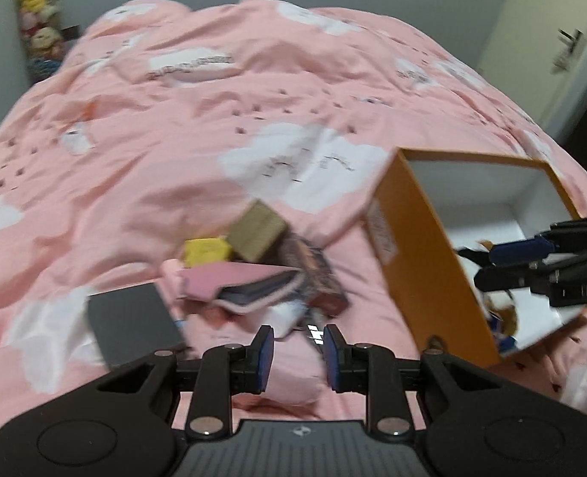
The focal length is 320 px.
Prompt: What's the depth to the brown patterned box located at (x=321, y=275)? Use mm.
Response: 315

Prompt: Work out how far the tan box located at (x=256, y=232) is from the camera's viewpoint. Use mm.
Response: 333

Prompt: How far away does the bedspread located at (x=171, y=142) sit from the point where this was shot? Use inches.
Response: 16.7

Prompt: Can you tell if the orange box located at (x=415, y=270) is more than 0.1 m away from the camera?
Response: Yes.

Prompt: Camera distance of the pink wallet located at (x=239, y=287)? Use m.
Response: 0.255

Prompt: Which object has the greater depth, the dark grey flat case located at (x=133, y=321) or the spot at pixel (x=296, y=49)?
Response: spot at pixel (x=296, y=49)

